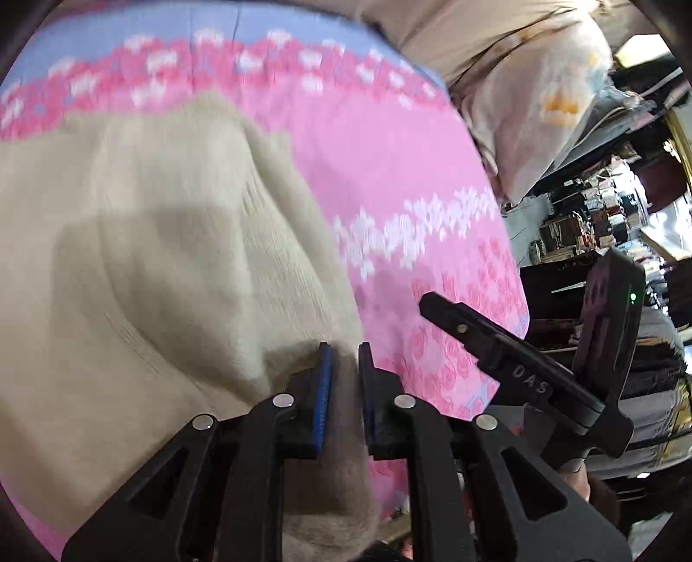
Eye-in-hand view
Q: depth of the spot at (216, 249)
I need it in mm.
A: 129 mm
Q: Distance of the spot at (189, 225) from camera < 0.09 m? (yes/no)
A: no
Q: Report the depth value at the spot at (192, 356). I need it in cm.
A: 12.6 cm
